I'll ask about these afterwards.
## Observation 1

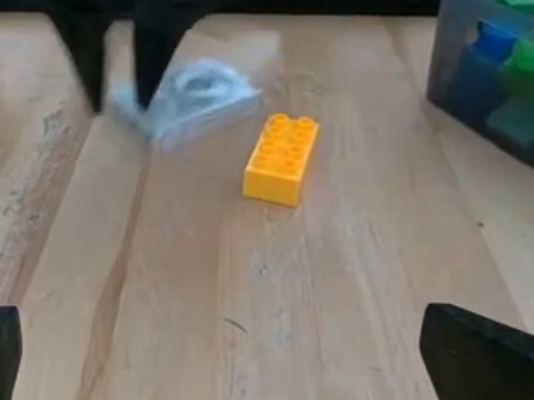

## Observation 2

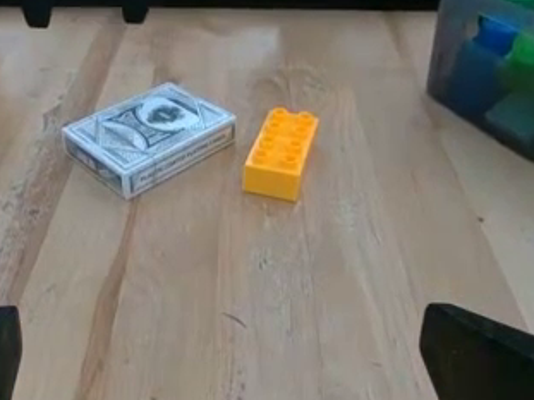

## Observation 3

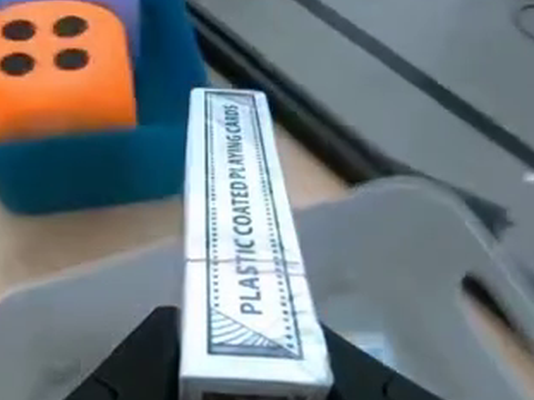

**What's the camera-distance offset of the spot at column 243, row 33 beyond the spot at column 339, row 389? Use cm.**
171.7

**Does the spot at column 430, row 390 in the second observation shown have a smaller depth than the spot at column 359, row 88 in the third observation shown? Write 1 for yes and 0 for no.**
1

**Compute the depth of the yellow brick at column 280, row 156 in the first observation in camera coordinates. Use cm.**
33.3

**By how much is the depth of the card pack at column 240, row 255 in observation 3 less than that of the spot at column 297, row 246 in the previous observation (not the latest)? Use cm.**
21.0

